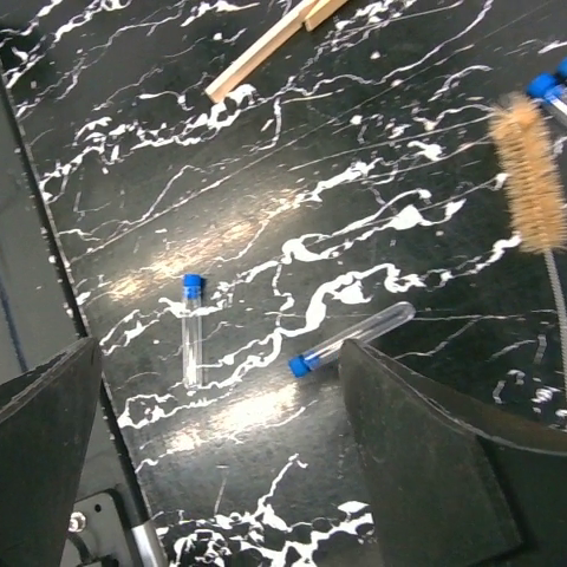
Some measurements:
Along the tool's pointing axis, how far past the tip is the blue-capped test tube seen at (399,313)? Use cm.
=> Close to 9.8 cm.
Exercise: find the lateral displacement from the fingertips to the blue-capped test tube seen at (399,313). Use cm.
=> Looks like 11.5 cm right.
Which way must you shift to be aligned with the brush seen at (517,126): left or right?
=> Right!
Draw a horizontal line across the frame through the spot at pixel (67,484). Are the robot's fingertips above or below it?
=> The robot's fingertips appear above the spot at pixel (67,484) in the frame.
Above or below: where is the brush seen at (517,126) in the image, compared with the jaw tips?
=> In the image, the brush seen at (517,126) is above the jaw tips.
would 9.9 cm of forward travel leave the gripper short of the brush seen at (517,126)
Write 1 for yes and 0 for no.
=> 1
